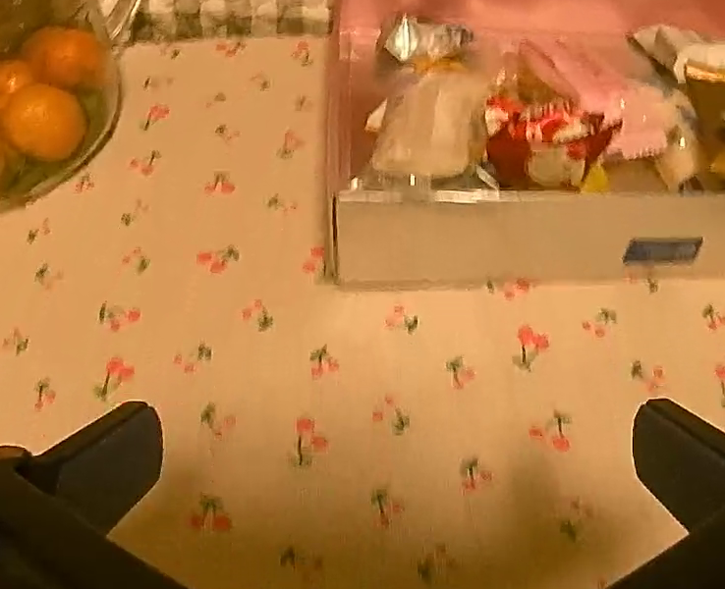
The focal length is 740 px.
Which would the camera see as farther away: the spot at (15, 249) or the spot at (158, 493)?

The spot at (15, 249) sits farther back.

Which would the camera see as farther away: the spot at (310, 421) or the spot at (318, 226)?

The spot at (318, 226) sits farther back.

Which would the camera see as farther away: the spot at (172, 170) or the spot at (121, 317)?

The spot at (172, 170) sits farther back.

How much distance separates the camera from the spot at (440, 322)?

Around 270 mm.

